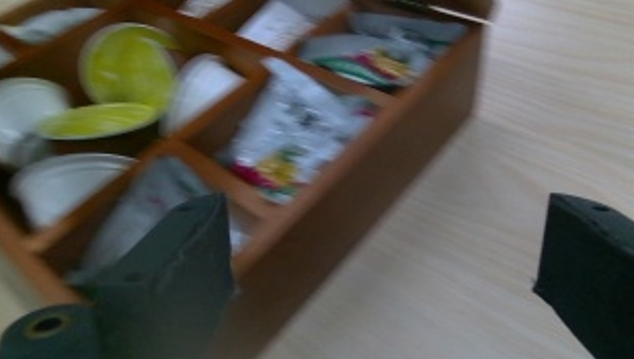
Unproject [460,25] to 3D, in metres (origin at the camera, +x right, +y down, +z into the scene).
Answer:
(0.065, -0.069, 0.198)

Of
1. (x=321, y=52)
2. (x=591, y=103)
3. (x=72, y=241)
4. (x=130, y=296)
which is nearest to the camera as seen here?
(x=130, y=296)

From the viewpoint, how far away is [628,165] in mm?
194

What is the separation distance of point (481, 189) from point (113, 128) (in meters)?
0.17

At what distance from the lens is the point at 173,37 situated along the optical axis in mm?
252

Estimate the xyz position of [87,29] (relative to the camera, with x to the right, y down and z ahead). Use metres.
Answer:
(-0.127, -0.083, 0.257)

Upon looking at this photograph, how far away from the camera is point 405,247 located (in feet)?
0.62

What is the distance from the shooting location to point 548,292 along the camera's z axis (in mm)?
87

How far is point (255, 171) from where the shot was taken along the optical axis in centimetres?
17.3

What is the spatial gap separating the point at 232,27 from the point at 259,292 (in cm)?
15.7

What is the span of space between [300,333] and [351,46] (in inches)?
5.00

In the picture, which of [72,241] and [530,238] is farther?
[530,238]

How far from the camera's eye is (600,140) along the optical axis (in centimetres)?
20.6

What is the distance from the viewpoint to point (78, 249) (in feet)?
0.53

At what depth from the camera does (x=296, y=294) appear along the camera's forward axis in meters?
0.17

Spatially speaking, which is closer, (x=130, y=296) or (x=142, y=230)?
(x=130, y=296)

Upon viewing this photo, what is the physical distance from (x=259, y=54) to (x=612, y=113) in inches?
6.94

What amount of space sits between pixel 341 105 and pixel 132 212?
0.09 m

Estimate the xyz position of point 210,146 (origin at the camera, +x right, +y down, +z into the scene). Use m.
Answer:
(-0.042, -0.013, 0.182)

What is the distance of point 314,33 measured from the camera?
8.24 inches

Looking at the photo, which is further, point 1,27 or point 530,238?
point 1,27

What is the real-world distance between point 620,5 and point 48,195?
33.2 centimetres

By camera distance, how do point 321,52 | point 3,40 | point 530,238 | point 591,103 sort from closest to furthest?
point 530,238, point 321,52, point 591,103, point 3,40
